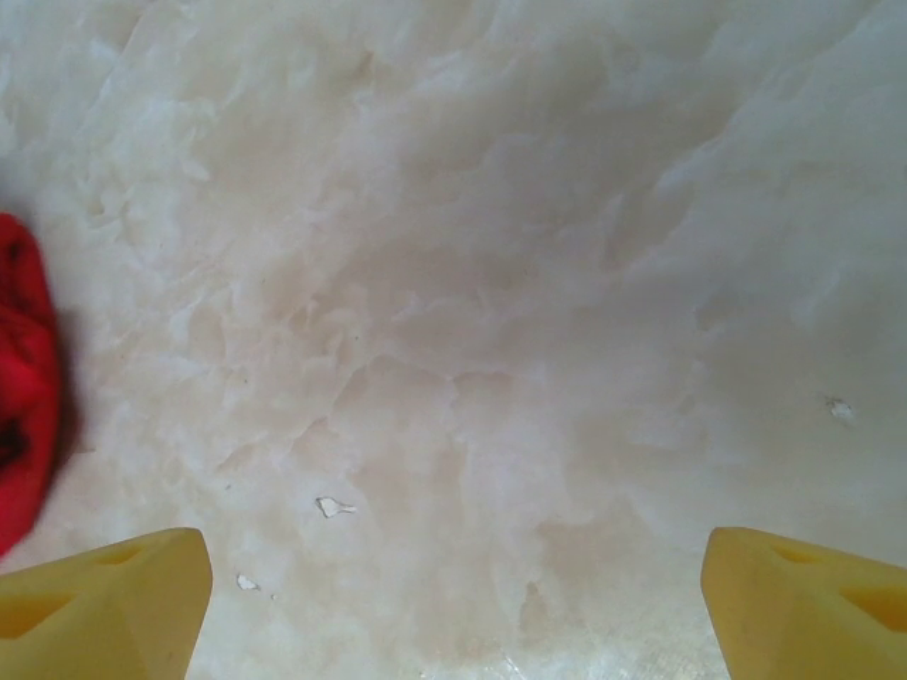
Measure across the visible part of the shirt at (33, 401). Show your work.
Real size ≈ 14.3 cm
Edges: (33, 235), (33, 524)
Size in pixels = 524 − 235 = 289 px
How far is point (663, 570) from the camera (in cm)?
14.4
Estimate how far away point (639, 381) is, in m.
0.149
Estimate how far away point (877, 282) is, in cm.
12.7
